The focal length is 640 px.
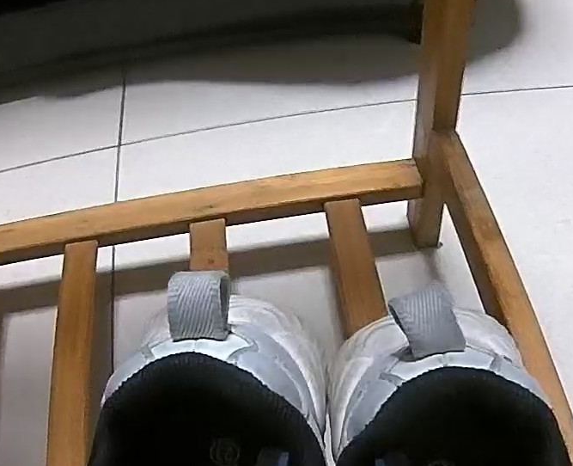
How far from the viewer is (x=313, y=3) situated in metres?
0.445

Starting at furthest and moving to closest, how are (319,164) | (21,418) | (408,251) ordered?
(319,164)
(408,251)
(21,418)

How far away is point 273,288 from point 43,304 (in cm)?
13.1

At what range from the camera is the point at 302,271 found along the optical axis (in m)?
0.342

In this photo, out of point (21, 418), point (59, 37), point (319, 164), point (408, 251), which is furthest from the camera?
point (59, 37)

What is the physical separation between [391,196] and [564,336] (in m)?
0.113

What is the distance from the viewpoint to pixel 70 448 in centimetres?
23.5

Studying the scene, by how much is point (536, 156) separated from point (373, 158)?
0.106 metres

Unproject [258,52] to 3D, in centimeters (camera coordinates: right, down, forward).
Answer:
(-2.3, -14.0, 48.5)

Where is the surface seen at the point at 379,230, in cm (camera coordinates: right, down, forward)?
(5.1, -0.1, 35.7)

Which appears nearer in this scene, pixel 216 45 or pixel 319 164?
pixel 319 164

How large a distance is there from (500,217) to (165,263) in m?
0.192

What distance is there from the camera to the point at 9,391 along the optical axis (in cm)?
30.8

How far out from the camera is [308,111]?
434 millimetres

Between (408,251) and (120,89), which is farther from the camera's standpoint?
(120,89)

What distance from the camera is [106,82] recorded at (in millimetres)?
481

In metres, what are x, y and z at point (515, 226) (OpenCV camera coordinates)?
(0.130, -0.005, 0.353)

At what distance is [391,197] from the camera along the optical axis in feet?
1.030

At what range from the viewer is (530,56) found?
468mm

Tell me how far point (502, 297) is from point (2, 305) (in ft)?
0.898

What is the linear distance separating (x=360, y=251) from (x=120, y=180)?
0.186 meters

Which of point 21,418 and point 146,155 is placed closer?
point 21,418

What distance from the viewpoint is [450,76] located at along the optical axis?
0.869 ft
